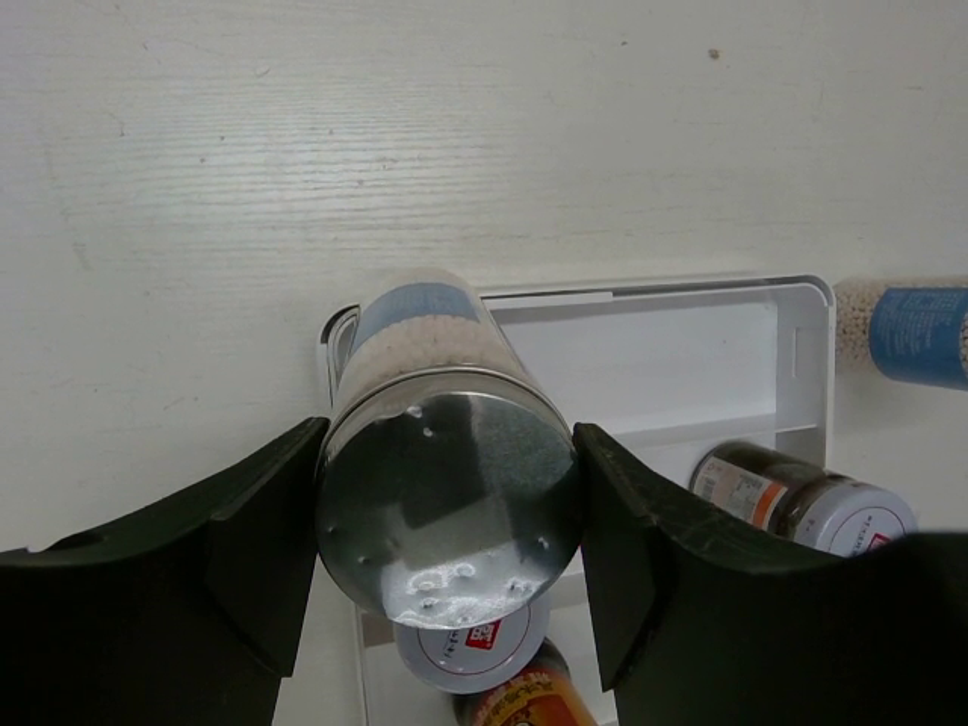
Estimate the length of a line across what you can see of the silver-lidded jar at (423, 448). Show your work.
Actual span ≈ 5.0 cm
Edge pixels: (324, 441), (575, 459)
Apparent span = √((575 - 324)² + (459 - 441)²) = 252 px
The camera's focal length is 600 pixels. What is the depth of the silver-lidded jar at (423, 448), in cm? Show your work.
Distance = focal length × actual span / apparent span = 600 × 5.0 / 252 = 11.9 cm
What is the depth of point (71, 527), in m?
0.282
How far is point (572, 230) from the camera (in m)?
0.323
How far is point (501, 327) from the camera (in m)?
0.312
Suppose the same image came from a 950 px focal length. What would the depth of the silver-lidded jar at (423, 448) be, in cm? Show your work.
Distance = focal length × actual span / apparent span = 950 × 5.0 / 252 = 18.8 cm
